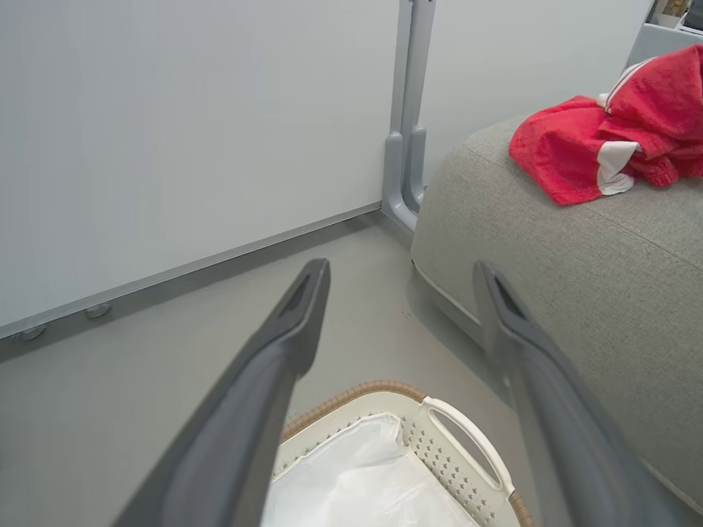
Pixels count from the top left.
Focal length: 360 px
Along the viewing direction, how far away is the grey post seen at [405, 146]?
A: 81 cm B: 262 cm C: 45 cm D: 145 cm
A
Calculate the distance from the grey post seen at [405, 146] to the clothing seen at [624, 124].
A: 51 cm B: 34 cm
A
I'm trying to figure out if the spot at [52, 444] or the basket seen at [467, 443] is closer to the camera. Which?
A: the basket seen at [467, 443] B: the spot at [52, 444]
A
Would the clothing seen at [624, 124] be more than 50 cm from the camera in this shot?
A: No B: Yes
A
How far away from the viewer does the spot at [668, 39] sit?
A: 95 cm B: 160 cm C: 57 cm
B
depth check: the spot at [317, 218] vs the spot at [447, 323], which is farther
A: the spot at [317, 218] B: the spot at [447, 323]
A
